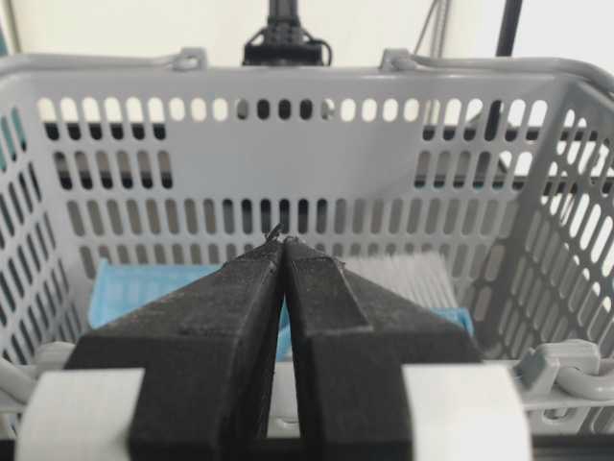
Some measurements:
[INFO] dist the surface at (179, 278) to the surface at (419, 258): 8.5 inches.
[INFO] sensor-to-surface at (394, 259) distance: 21.8 inches.
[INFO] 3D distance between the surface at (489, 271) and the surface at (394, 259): 4.0 inches.
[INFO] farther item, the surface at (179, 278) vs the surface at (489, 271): The surface at (489, 271).
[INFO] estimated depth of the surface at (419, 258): 21.9 inches.
